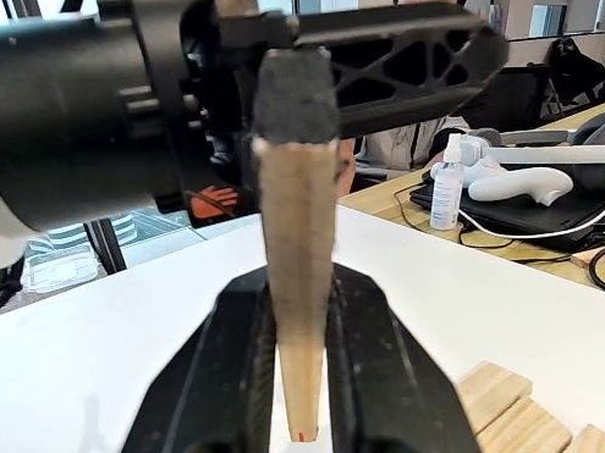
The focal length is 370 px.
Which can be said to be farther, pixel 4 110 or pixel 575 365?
pixel 575 365

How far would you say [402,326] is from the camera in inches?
2.73

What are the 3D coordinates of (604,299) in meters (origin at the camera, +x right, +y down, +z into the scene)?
(0.309, 0.075, 0.377)

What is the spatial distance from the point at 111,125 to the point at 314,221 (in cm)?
6.3

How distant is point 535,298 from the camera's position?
0.39 m

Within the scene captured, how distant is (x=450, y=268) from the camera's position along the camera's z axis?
452mm

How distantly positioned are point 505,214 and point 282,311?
0.55 metres

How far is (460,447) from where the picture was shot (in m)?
0.05

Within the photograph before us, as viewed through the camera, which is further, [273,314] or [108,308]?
[108,308]

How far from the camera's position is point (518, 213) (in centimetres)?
53.6

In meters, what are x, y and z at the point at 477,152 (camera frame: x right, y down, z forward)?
(0.288, -0.122, 0.624)

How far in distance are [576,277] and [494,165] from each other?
227mm

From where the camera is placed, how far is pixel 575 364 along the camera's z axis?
302mm

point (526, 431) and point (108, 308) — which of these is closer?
point (526, 431)

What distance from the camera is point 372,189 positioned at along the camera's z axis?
0.75 metres

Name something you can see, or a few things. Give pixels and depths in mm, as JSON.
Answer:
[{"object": "wooden leg", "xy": [296, 211], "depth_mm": 63}]

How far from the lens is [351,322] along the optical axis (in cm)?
6.9

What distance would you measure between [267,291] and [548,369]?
323 millimetres
